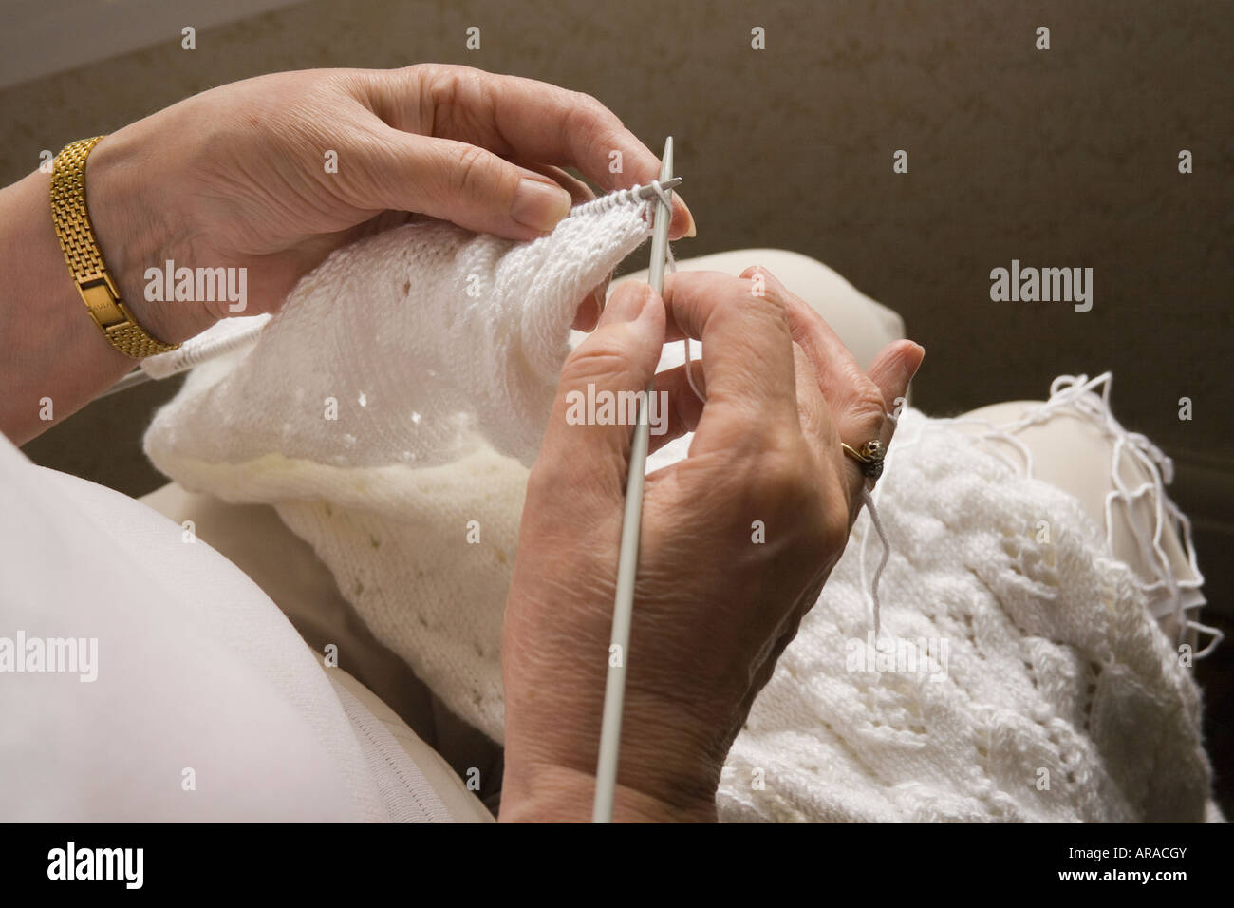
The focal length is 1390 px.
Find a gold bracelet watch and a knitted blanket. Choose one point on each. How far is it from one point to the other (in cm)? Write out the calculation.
Gold bracelet watch: at (91, 257), depth ≈ 43.4 cm
Knitted blanket: at (842, 705), depth ≈ 40.9 cm
Gap across the image ≈ 26.7 cm
Depth gap = 43.4 - 40.9 = 2.5 cm
Distance = sqrt(gap across the image^2 + depth gap^2) = sqrt(26.7^2 + 2.5^2) = 26.8 cm
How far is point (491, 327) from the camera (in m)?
0.383
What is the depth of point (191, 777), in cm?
30.2
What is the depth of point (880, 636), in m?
0.421
